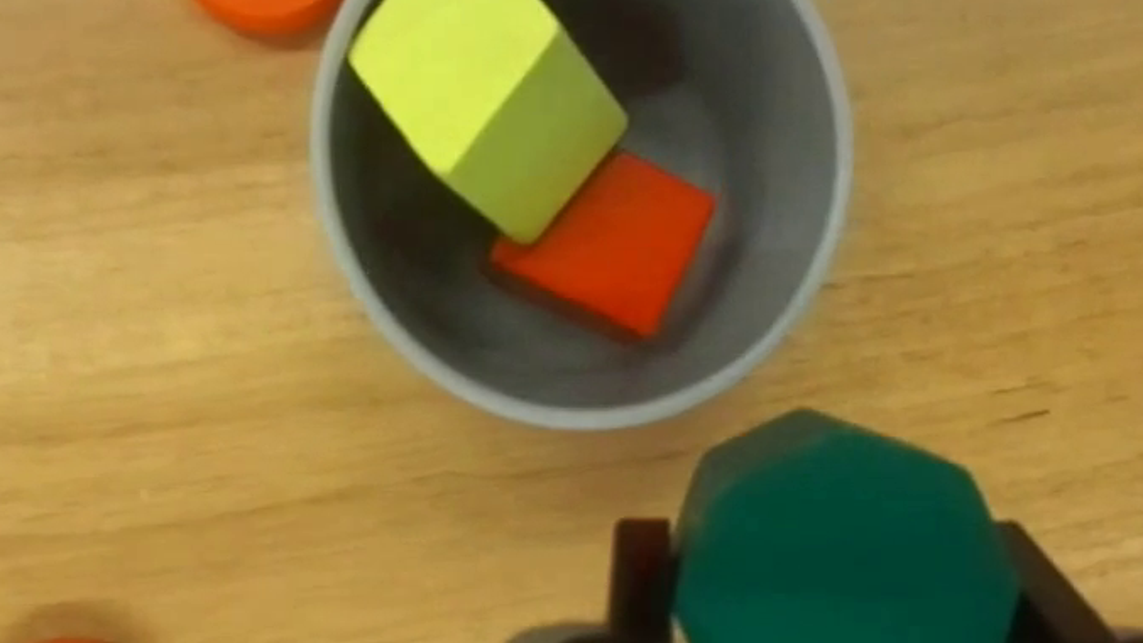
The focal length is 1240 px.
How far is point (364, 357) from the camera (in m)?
0.250
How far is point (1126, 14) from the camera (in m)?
0.265
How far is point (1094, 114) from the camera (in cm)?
26.6
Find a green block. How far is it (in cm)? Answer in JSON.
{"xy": [849, 588], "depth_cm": 14.7}
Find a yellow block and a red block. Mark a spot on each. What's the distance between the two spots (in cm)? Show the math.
Yellow block: at (496, 100), depth ~ 18.3 cm
Red block: at (609, 258), depth ~ 22.1 cm
Difference across the image ~ 2.4 cm
Depth difference = 22.1 - 18.3 = 3.8 cm
Total distance = sqrt(difference across the image**2 + depth difference**2) = sqrt(2.4**2 + 3.8**2) = 4.5 cm
